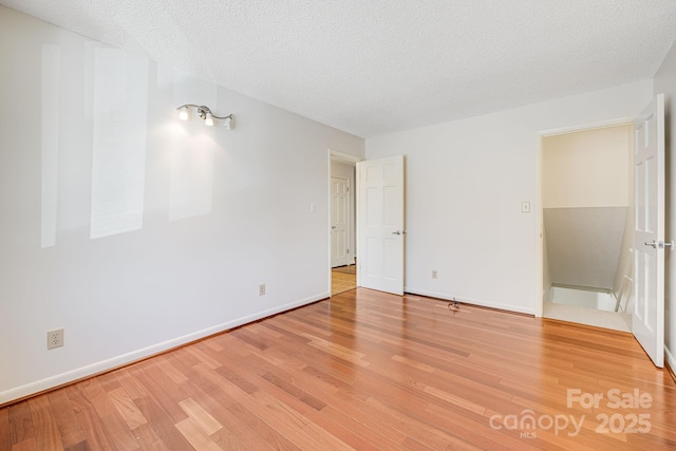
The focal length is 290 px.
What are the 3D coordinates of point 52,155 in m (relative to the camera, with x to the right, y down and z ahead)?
(-1.85, -0.45, 1.84)

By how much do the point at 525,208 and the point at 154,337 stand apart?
3.84m

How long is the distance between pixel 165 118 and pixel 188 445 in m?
2.29

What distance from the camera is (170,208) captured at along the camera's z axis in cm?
241

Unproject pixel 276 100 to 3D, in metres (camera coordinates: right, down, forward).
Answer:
(-0.66, -1.34, 3.06)

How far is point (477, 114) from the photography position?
3.43m

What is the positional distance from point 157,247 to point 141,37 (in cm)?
153

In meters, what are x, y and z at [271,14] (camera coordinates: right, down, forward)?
(-0.40, -1.28, 1.73)

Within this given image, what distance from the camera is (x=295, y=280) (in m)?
3.49

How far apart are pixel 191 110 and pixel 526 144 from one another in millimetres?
3436

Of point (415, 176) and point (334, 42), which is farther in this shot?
point (415, 176)

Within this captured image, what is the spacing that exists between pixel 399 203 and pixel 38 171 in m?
3.50

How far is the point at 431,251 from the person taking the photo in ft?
12.8

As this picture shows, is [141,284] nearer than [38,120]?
No

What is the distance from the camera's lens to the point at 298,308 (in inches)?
137

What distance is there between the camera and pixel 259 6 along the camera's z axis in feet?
5.48

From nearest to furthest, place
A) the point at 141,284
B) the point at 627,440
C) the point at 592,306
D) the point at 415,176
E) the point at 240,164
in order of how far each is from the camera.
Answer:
the point at 627,440 < the point at 141,284 < the point at 240,164 < the point at 415,176 < the point at 592,306

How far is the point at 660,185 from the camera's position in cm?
199

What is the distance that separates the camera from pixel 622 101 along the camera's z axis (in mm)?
2668

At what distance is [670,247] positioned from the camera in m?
2.09

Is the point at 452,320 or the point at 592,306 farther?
the point at 592,306

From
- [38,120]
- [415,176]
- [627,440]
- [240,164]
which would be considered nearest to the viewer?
[627,440]

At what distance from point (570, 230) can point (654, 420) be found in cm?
319
